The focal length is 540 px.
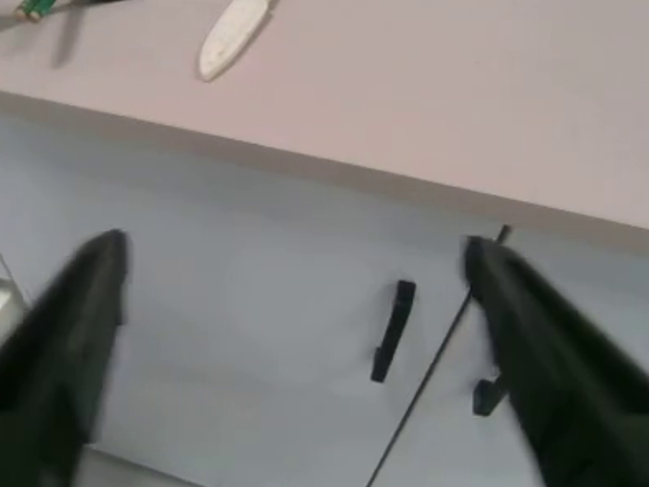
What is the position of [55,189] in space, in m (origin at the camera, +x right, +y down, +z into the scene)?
(-0.192, -0.039, 0.365)

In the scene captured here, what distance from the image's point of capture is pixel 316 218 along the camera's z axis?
337mm

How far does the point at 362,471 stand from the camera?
0.617 meters

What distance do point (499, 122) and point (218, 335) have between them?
28.3cm

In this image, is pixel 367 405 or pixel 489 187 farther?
pixel 367 405

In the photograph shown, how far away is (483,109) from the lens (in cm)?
35.0

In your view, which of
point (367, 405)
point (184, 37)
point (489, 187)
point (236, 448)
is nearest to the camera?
point (489, 187)

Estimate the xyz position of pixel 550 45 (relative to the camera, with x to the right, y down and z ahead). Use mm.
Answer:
(159, -141, 409)

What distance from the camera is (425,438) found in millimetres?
519

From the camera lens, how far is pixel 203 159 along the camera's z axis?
1.047 feet

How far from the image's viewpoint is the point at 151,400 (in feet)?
2.036

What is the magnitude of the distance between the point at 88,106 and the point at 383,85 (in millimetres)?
187

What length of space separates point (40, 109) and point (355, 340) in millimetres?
278

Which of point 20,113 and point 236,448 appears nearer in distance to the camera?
point 20,113

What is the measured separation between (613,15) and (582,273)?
227 mm

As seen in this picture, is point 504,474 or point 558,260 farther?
point 504,474

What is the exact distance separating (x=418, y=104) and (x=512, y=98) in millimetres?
61

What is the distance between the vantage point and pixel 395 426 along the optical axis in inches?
20.41

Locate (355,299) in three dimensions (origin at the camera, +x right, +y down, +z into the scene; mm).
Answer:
(21, 41, 393)

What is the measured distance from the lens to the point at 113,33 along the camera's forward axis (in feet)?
1.226

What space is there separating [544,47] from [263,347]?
0.317m

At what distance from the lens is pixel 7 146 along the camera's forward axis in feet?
1.121

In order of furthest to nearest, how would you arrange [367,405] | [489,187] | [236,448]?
[236,448]
[367,405]
[489,187]
